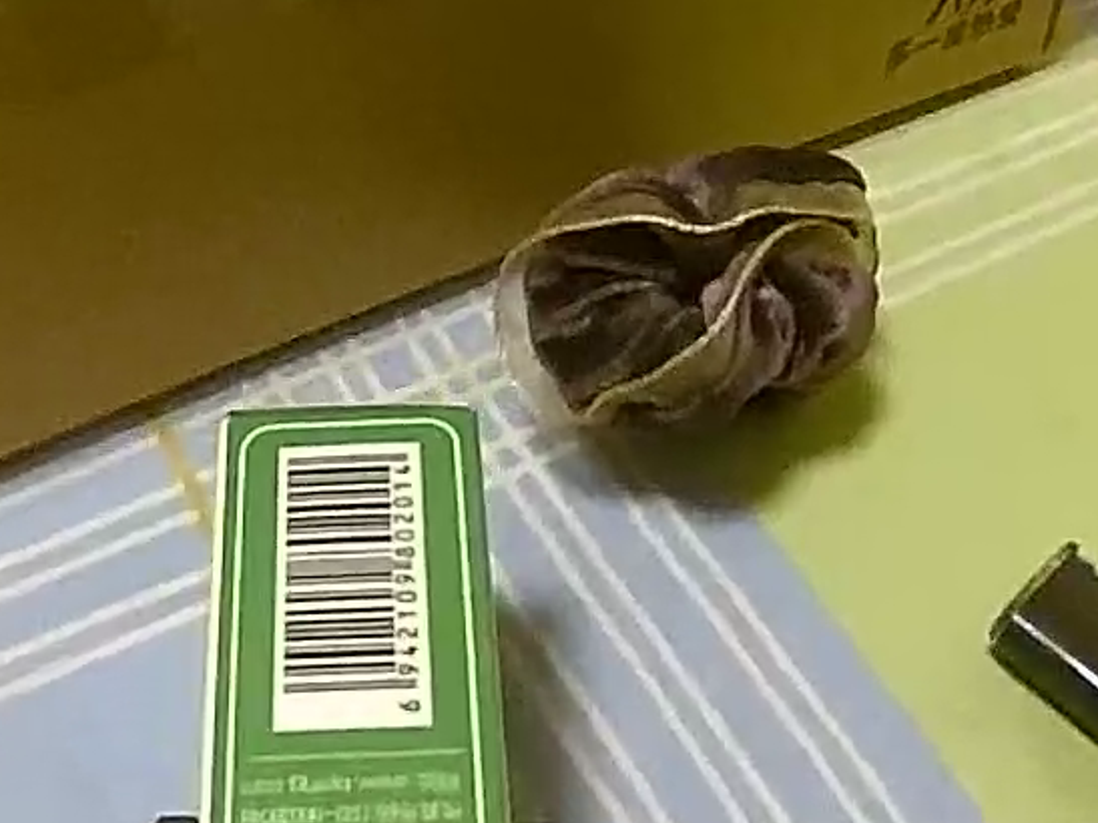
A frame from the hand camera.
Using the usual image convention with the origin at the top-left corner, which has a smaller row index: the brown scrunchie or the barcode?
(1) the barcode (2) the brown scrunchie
2
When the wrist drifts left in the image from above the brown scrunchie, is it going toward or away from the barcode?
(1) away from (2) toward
2
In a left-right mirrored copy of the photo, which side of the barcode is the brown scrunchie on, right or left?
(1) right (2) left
2
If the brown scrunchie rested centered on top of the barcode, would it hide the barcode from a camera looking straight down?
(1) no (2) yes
2
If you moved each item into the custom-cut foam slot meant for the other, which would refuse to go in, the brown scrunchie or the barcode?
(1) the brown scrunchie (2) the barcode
1
